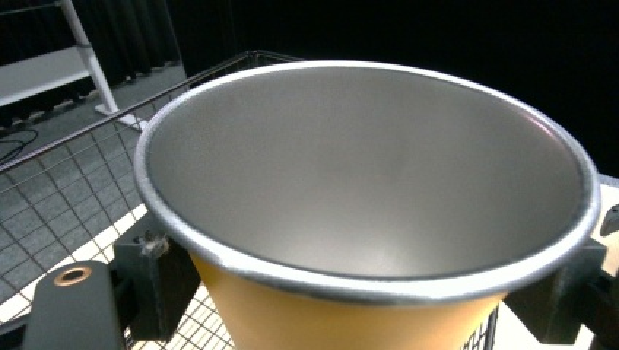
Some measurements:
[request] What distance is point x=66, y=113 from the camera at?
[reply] 1.86 m
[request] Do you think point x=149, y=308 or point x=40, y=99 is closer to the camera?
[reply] Point x=149, y=308
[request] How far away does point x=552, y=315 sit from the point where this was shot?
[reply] 0.07 m
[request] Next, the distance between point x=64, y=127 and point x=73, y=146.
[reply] 0.27 m
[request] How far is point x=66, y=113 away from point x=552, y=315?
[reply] 2.37 m
